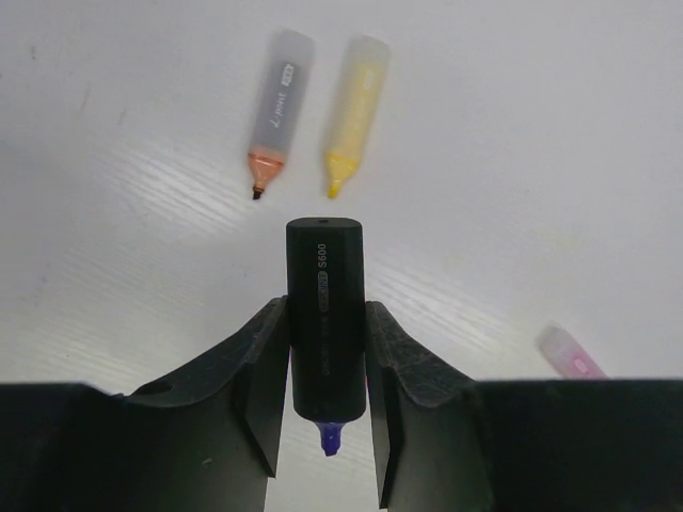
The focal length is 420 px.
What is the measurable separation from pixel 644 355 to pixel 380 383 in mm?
377

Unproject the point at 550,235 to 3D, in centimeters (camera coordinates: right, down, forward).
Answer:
(16.1, -2.1, 32.5)

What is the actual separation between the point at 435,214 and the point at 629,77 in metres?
0.208

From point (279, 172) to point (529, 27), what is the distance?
0.223 metres

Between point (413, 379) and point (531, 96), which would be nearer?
point (413, 379)

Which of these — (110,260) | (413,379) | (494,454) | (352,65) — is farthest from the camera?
(352,65)

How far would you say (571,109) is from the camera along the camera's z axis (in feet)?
1.068

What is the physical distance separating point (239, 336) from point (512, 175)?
27.3 cm

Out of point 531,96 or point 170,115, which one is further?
point 531,96

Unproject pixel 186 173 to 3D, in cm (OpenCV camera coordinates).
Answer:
(-9.8, -5.5, 25.7)

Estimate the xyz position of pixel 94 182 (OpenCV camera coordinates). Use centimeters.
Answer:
(-14.8, -4.7, 24.5)

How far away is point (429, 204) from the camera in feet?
0.979

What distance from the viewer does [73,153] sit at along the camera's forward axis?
0.793 feet

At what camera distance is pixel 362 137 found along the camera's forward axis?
0.283 meters

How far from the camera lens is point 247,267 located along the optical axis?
0.880 feet

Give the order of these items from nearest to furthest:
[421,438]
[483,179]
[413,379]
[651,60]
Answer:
[421,438], [413,379], [483,179], [651,60]

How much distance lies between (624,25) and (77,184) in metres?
0.422

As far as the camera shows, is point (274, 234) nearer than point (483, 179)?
Yes

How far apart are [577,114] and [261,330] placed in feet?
1.077

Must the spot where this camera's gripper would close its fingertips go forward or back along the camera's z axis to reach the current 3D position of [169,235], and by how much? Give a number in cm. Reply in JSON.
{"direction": "forward", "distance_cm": 10.6}

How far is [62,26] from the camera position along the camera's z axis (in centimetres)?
23.8

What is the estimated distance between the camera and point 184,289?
0.259 m

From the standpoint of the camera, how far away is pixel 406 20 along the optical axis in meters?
0.289

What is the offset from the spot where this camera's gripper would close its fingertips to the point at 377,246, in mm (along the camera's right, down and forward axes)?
(28, -27, 140)

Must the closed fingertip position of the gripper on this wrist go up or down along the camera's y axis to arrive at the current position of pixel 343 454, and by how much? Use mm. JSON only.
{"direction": "down", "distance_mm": 118}

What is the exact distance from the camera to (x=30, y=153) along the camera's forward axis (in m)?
0.237

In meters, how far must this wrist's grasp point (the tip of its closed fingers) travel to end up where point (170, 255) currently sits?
0.149
